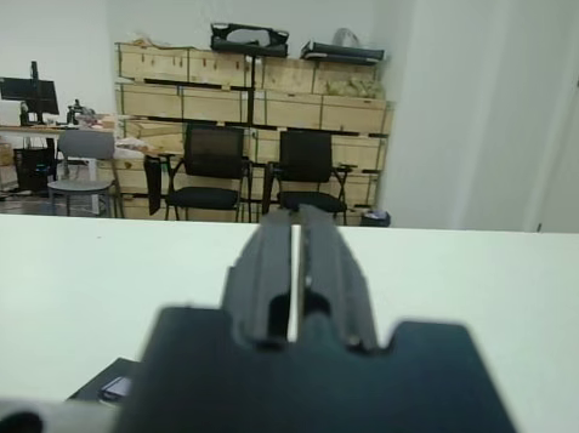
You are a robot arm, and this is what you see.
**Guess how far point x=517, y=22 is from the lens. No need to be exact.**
2.7 metres

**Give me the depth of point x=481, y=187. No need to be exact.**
2.9 metres

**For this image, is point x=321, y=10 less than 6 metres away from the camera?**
Yes

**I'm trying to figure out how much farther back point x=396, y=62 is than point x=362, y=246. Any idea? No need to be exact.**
2.3 metres

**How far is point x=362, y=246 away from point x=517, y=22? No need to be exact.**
3.0 metres

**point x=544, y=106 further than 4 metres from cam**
No

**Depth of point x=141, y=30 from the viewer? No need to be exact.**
3.1 metres

